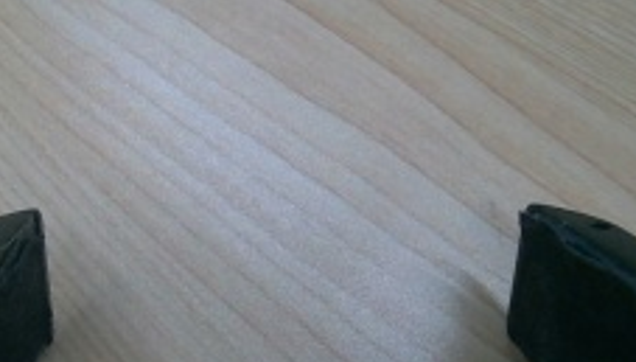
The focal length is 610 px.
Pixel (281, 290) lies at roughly 10.7 cm from the camera.
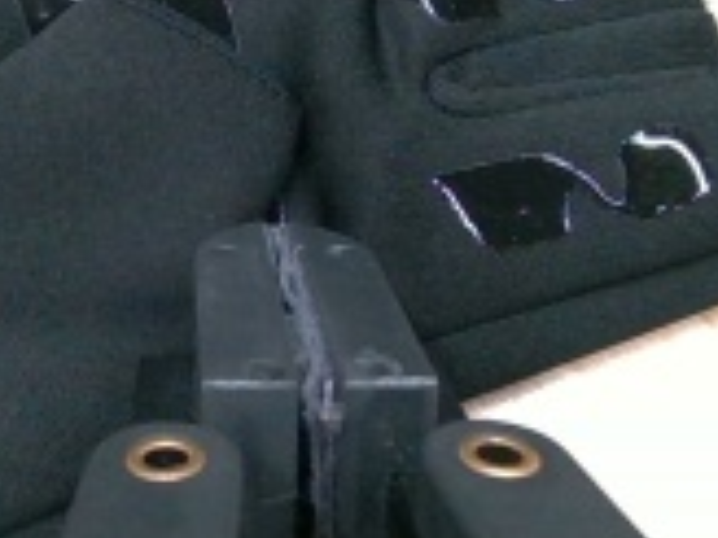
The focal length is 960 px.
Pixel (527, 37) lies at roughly 14.1 cm from the camera.
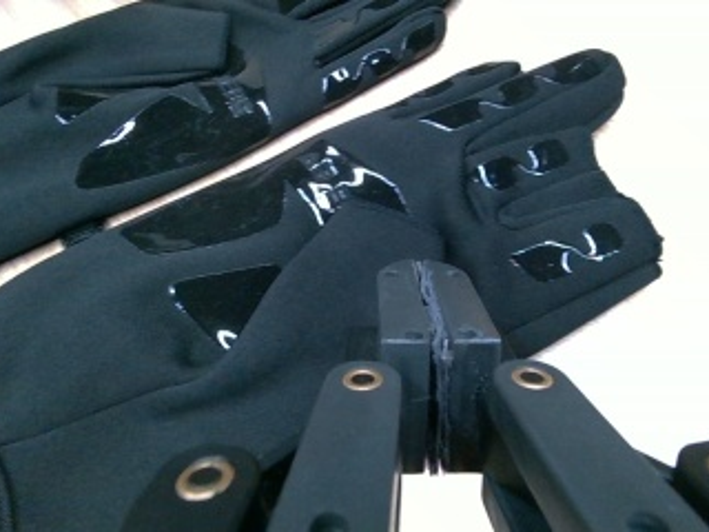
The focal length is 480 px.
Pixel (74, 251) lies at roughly 14.7 cm from the camera.
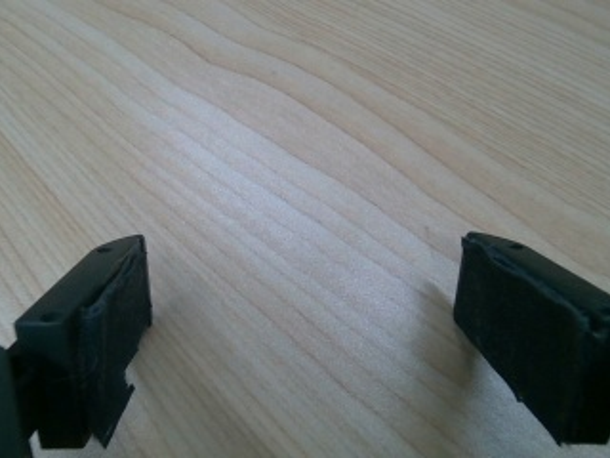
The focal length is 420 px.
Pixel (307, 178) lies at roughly 12.5 cm from the camera.
